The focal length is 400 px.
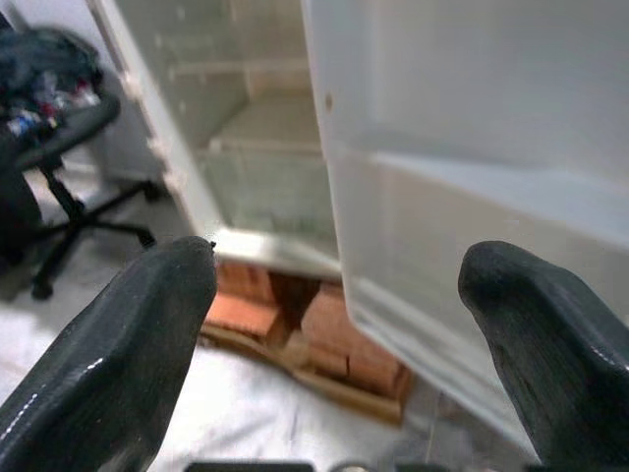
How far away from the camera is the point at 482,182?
1.256ft

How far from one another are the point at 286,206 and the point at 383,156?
46.0 centimetres

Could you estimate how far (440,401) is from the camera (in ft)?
2.76

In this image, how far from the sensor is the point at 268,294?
3.297ft

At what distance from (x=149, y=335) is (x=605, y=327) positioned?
0.07 meters

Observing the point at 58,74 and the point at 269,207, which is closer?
the point at 269,207

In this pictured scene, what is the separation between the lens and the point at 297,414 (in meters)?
0.86

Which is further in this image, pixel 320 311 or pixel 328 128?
pixel 320 311

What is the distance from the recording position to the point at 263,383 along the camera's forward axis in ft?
3.04

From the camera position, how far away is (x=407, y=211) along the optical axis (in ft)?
1.57

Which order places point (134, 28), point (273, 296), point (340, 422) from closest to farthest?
point (134, 28) < point (340, 422) < point (273, 296)

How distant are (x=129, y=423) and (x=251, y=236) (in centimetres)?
90.7

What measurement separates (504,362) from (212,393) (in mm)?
950

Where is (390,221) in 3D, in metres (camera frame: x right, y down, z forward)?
(0.096, -0.017, 0.507)

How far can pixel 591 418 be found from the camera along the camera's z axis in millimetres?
61

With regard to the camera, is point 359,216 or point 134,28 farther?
point 134,28

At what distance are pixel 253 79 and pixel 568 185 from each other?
32.05 inches

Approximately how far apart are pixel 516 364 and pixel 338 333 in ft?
2.42

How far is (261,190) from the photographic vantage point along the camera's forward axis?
877mm

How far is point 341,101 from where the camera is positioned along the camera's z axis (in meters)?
0.44

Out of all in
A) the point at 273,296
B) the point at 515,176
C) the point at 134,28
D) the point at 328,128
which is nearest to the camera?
the point at 515,176

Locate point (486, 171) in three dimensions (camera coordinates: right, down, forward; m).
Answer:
(0.167, -0.062, 0.388)

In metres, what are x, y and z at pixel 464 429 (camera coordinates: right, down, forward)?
(0.300, 0.390, 0.797)
